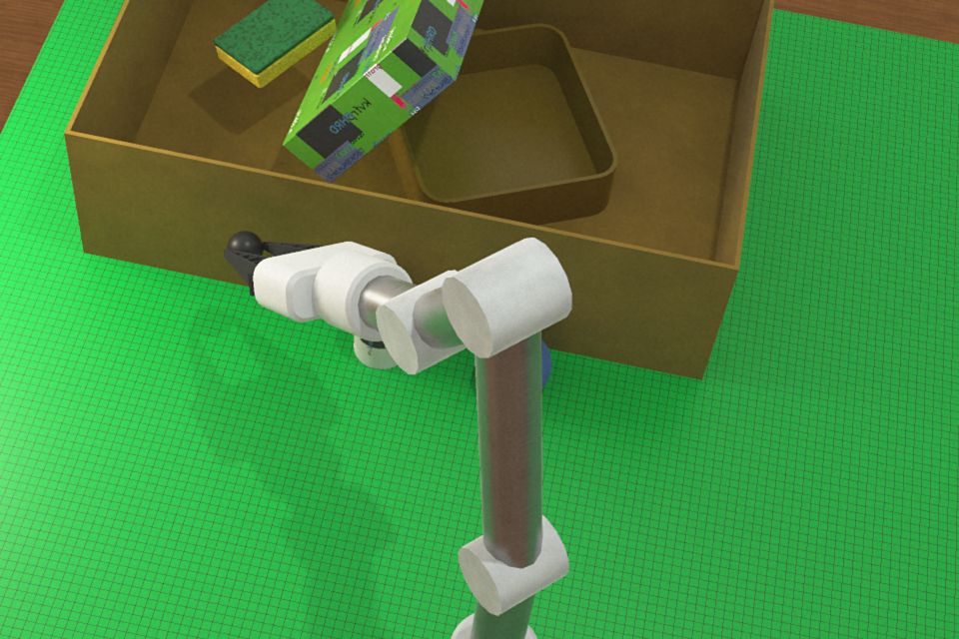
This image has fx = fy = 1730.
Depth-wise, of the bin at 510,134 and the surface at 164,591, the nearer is the surface at 164,591.
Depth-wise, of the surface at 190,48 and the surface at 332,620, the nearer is the surface at 332,620.
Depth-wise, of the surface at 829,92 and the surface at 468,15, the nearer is the surface at 468,15.
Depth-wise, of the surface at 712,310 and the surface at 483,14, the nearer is the surface at 712,310.
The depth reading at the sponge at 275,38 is 1.67 metres.
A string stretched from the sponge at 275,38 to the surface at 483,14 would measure 0.28 metres.
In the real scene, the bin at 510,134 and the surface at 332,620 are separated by 0.57 metres, point to point.
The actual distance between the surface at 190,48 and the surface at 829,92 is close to 0.68 metres.
